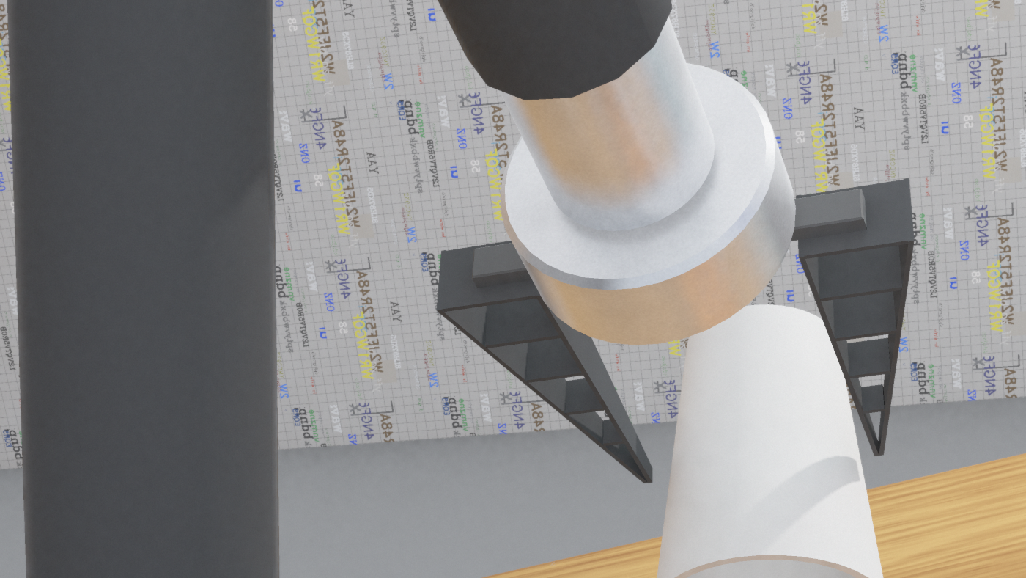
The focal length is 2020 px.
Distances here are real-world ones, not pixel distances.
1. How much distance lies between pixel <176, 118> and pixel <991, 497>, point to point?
0.74 meters
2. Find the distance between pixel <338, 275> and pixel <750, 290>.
2.87 meters
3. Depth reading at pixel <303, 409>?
3.48 meters
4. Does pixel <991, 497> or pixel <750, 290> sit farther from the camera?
pixel <991, 497>
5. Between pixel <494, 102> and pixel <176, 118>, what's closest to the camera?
pixel <176, 118>
